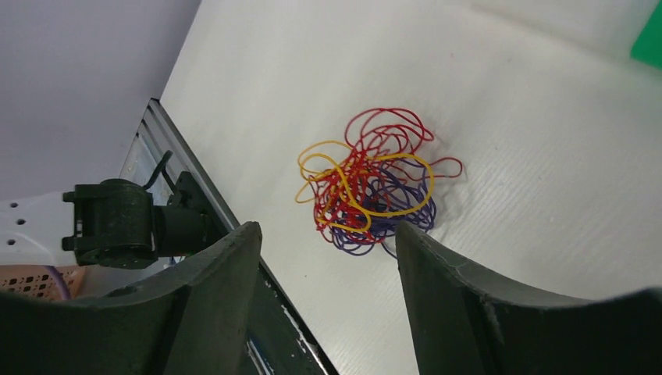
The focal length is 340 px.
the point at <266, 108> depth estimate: 39.8cm
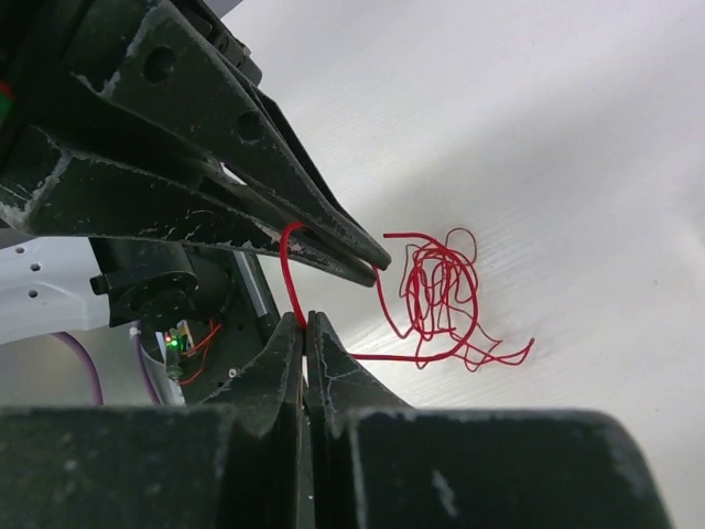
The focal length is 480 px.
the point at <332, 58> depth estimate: 45.2cm
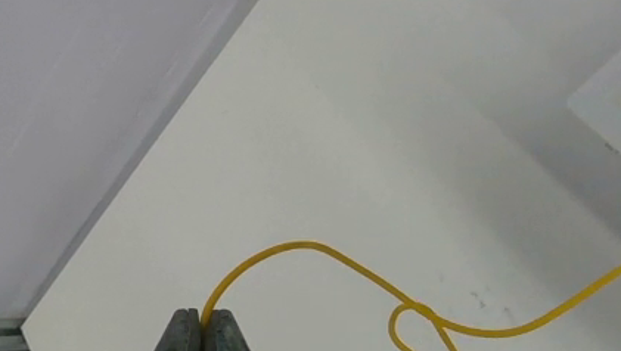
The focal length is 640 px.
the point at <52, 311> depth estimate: 51.5cm
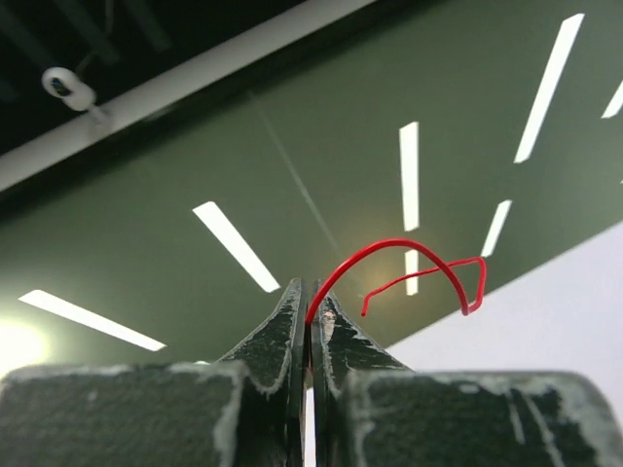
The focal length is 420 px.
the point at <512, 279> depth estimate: 80.5cm
